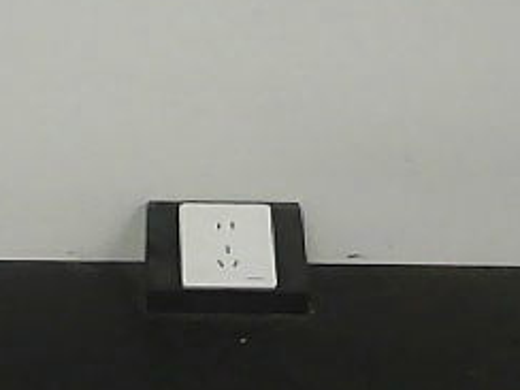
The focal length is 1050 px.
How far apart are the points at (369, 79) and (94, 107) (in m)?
0.25
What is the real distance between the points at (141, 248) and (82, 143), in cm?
12.3
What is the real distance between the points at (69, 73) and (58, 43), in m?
0.03
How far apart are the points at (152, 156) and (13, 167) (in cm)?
13.1
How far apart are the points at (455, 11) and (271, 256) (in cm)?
27.0
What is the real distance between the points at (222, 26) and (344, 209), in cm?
21.7
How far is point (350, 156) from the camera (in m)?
0.97
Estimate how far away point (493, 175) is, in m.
0.99
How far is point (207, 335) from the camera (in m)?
0.92
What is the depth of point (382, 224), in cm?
100.7
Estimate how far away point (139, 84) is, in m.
0.95
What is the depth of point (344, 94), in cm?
95.0
